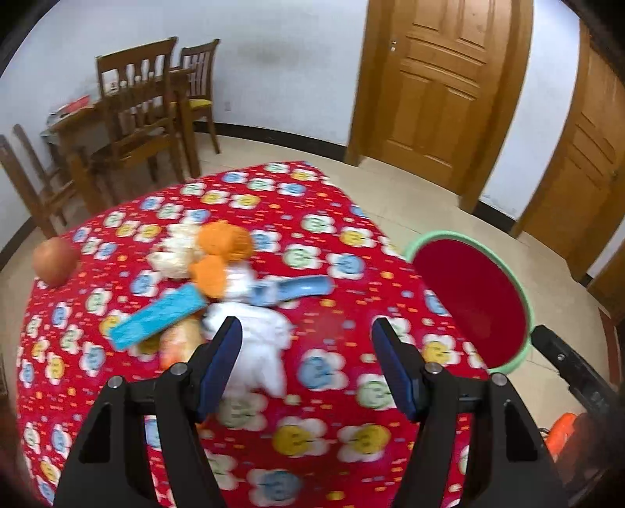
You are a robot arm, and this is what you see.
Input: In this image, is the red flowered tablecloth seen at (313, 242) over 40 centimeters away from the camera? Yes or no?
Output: no
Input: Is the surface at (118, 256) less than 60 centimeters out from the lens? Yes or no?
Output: yes
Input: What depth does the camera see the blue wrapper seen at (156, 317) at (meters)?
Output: 0.151 meters
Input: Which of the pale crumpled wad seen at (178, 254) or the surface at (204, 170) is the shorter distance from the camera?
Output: the pale crumpled wad seen at (178, 254)
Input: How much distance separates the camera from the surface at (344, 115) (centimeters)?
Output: 139.6 centimeters
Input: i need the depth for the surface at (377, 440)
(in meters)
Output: 0.138 meters
